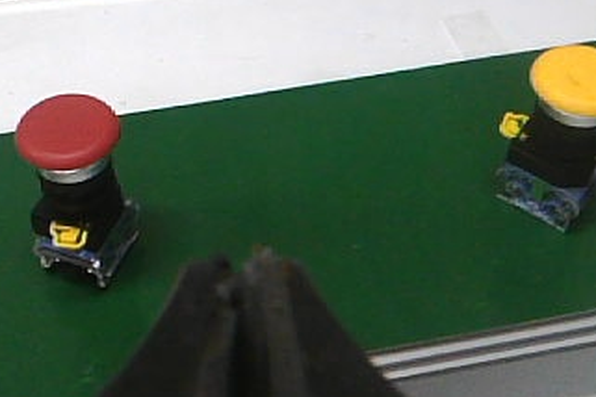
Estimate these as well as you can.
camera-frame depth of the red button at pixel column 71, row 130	12.9 inches
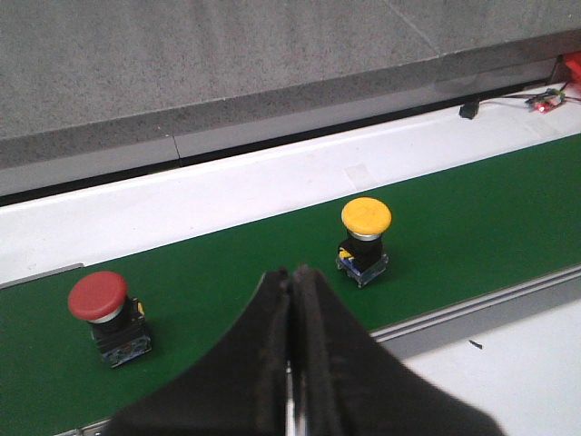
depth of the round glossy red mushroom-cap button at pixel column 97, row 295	12.0 inches
